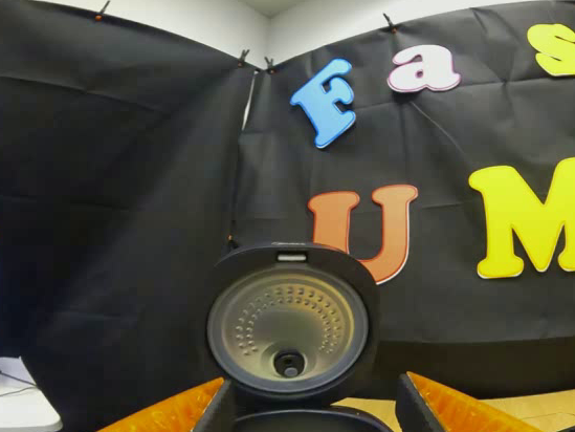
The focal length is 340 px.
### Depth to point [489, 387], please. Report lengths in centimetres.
56.5 centimetres

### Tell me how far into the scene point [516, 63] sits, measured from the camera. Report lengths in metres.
0.648 metres

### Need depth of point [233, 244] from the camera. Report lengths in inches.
40.9 inches

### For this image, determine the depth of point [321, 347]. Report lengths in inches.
14.8 inches

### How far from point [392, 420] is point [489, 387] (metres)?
0.256 metres

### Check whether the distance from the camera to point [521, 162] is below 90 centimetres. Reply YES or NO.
YES

